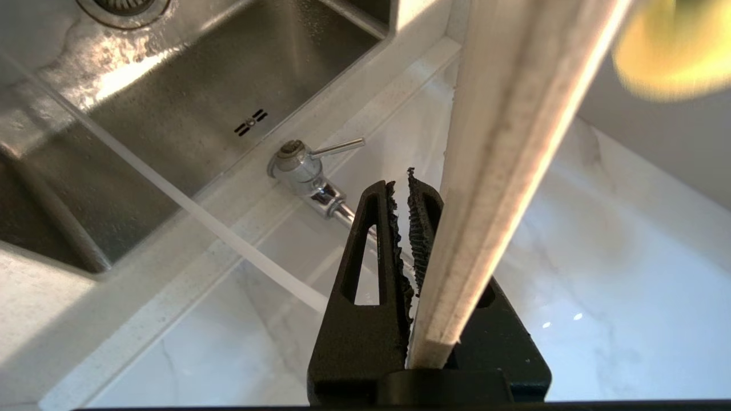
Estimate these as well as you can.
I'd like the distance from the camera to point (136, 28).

approximately 48.2 centimetres

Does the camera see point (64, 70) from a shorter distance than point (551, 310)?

yes

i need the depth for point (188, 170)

approximately 47.6 centimetres

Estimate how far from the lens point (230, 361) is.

approximately 46.7 centimetres

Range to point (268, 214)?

approximately 59.2 centimetres

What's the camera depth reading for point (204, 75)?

approximately 53.5 centimetres

